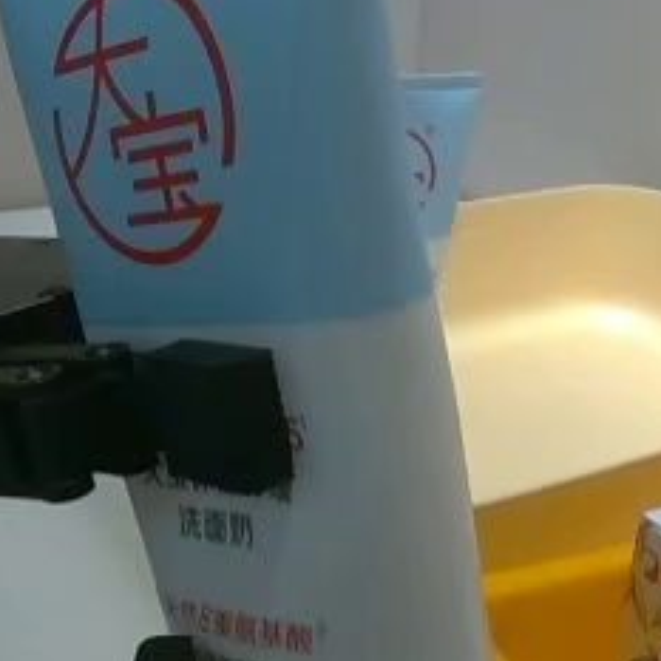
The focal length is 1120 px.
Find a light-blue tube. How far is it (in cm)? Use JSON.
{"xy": [438, 97], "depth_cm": 44.5}
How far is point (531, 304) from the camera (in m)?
0.662
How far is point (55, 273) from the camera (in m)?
0.189
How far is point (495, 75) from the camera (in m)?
0.802
